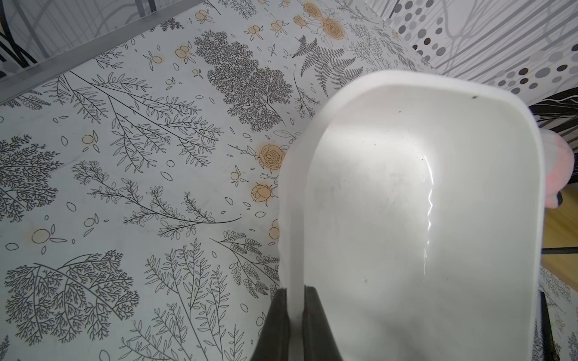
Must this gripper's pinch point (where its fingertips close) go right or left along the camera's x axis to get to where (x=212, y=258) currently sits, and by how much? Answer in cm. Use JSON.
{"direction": "left", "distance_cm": 6.4}

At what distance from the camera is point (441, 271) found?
6.32 inches

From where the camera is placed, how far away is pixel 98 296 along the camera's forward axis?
5.26 inches

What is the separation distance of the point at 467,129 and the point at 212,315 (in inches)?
8.29

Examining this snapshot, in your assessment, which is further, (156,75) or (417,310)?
(156,75)

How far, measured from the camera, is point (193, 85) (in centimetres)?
20.1

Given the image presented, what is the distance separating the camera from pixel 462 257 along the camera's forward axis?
15.0 cm

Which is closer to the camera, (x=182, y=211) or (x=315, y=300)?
(x=315, y=300)

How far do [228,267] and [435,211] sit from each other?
17.2cm

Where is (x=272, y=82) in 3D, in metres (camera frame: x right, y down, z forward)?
(-0.023, -0.107, 0.235)

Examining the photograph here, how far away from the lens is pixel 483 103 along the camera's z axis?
0.348 feet

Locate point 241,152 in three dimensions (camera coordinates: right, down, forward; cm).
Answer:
(-4.9, -2.6, 19.7)

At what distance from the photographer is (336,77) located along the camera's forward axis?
27.4cm

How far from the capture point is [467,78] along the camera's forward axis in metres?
0.380

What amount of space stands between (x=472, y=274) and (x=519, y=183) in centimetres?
6.6

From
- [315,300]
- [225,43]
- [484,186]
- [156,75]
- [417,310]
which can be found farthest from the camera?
[225,43]

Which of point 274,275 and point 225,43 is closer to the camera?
point 274,275

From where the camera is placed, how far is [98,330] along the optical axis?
0.129 meters

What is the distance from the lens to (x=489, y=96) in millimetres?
102

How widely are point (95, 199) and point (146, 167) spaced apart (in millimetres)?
38

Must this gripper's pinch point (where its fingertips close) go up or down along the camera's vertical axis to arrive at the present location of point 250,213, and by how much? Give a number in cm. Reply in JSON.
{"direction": "up", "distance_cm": 2.4}

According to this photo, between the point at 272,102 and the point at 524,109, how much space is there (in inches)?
7.62

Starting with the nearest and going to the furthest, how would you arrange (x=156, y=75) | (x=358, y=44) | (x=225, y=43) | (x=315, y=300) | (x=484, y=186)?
(x=315, y=300)
(x=484, y=186)
(x=156, y=75)
(x=225, y=43)
(x=358, y=44)

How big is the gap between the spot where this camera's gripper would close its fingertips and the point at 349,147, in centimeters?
9.7

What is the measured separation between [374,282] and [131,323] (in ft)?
0.558

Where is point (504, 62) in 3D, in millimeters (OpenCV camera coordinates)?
(358, -190, 343)

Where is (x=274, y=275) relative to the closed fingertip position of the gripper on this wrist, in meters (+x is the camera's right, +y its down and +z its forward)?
(-0.016, 0.024, 0.078)
